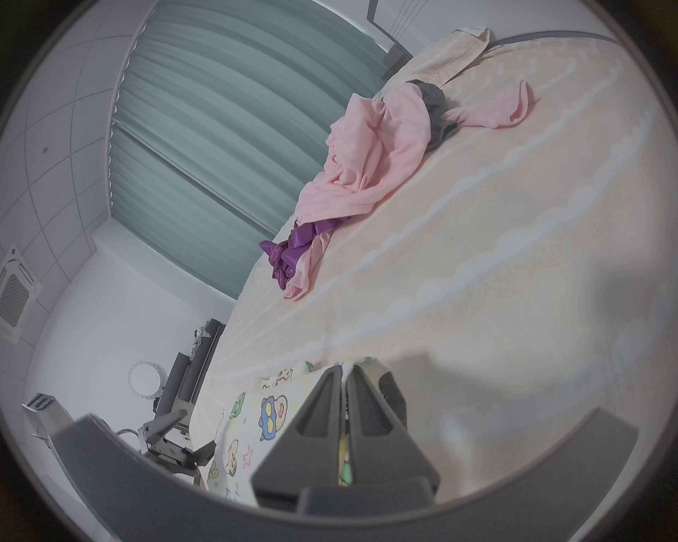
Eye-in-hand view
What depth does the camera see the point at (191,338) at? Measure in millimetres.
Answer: ~2125 millimetres.
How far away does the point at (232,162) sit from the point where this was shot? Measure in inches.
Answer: ~48 inches.
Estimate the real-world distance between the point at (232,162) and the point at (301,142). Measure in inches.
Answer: ~24 inches.
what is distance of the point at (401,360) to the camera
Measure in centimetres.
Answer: ~10 centimetres.
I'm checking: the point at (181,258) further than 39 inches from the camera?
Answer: Yes.
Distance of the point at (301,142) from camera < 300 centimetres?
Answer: Yes.
